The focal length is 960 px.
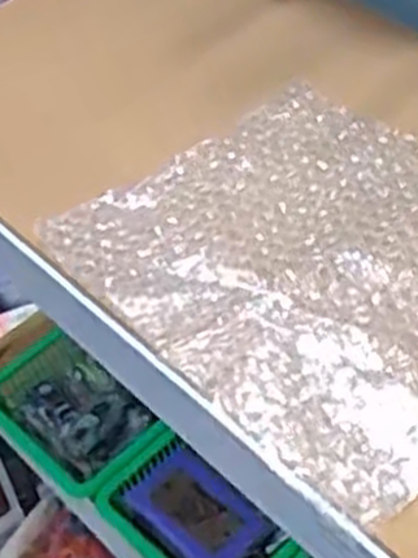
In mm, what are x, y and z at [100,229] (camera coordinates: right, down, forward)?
(-56, -27, 512)

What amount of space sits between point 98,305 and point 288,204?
4.59 inches

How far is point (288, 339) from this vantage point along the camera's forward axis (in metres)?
0.462

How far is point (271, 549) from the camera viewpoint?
68.2cm

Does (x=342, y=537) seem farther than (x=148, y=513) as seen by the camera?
No

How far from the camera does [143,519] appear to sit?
678 mm

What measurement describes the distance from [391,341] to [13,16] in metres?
0.350

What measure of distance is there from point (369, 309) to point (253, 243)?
0.235 ft

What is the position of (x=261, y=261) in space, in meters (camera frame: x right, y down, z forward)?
(0.027, -0.009, 0.495)

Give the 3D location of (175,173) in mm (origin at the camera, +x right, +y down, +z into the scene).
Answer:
(-18, -60, 543)

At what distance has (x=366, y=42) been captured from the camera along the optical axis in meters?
0.630

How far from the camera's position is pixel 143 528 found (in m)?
0.680

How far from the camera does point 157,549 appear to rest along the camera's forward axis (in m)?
0.675

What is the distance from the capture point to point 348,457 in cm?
41.9

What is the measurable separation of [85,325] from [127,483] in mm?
239

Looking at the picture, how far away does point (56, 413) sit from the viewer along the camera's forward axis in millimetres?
757

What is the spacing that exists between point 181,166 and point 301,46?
0.476ft

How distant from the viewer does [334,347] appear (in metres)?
0.457

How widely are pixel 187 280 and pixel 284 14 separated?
25.0 centimetres
